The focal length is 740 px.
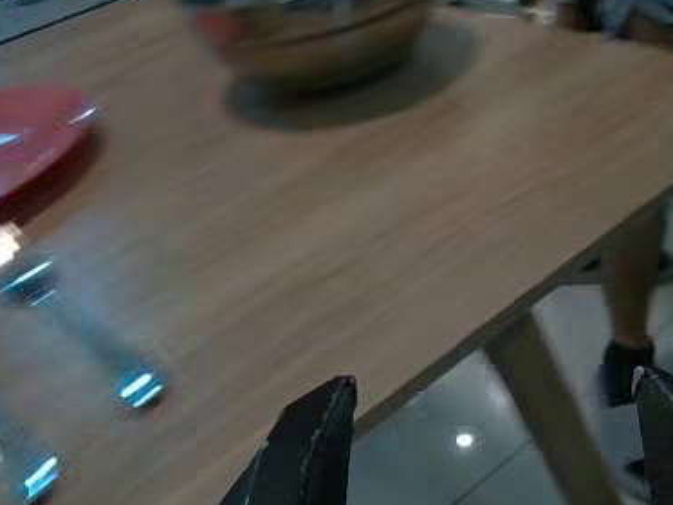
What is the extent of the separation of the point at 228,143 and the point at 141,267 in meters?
0.130

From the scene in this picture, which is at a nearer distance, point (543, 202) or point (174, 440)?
point (174, 440)

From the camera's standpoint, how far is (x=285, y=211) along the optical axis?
41.5cm

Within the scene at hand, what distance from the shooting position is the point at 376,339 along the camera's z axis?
0.308 meters

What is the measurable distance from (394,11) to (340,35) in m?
0.037

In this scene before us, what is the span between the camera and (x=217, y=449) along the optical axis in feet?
0.923

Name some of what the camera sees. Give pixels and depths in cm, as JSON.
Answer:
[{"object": "steel bowl", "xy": [323, 8], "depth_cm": 45.0}]

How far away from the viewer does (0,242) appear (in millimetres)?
475

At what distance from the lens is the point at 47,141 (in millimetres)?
559

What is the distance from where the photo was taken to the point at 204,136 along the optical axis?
0.529m

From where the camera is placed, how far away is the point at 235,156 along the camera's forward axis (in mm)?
489

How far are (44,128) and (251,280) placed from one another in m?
0.294

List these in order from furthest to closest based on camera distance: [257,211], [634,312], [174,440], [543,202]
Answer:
[634,312] > [257,211] > [543,202] > [174,440]

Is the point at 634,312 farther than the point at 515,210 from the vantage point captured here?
Yes

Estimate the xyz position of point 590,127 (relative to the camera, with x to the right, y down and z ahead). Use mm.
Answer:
(139, -69, 398)

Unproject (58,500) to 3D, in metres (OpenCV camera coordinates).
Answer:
(-0.102, 0.092, 0.285)

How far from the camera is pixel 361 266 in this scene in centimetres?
35.4

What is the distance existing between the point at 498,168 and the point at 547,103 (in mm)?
71
